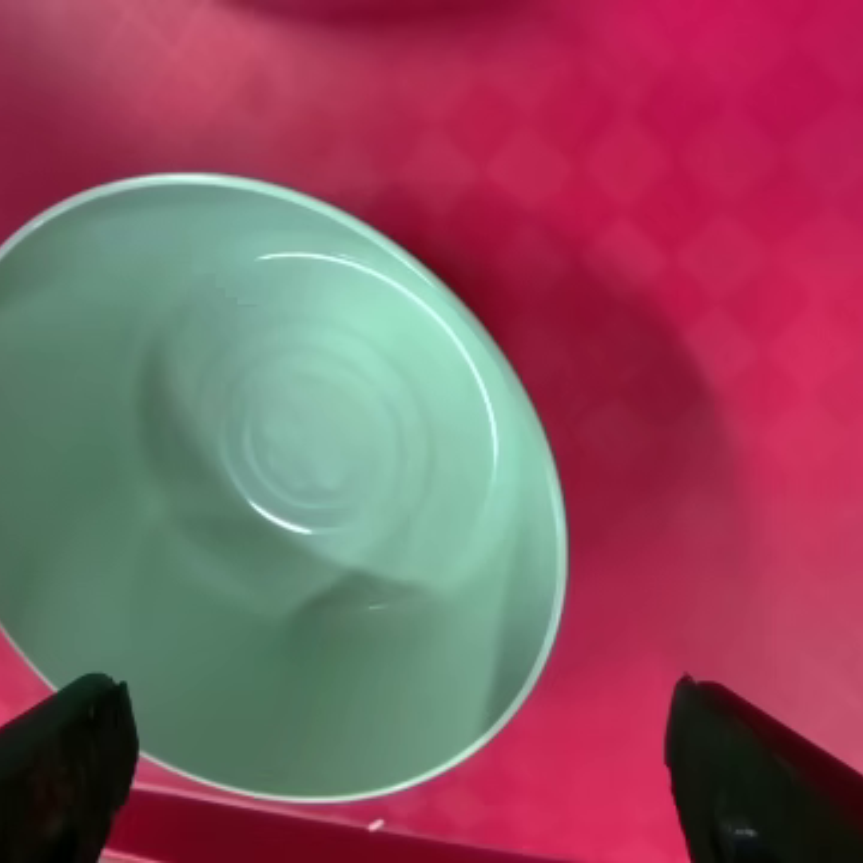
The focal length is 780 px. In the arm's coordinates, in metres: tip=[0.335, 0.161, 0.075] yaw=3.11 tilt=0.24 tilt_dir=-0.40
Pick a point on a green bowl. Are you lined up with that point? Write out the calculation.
Green bowl: at (250, 490)
Spot straight below the gripper: (483, 469)
Error right in the image ≈ -0.056 m
Error up in the image ≈ -0.012 m
Image right, in the arm's axes = (cos(yaw), sin(yaw)) = (cos(3.11), sin(3.11)) = (-1.000, 0.032)
Image up, in the arm's axes = (-sin(yaw), cos(yaw)) = (-0.032, -1.000)
Move = error right * image right + error up * image up = -0.056 * (-1.000, 0.032) + (-0.012) * (-0.032, -1.000) = (0.056, 0.010) m
Goal = tip + move = (0.335, 0.161) + (0.056, 0.010) = (0.391, 0.171) m
Length of the move = sqrt(0.056^2 + 0.010^2) = 0.057 m
Lined up (within 0.02 m)? 0.057 >= 0.02, so no
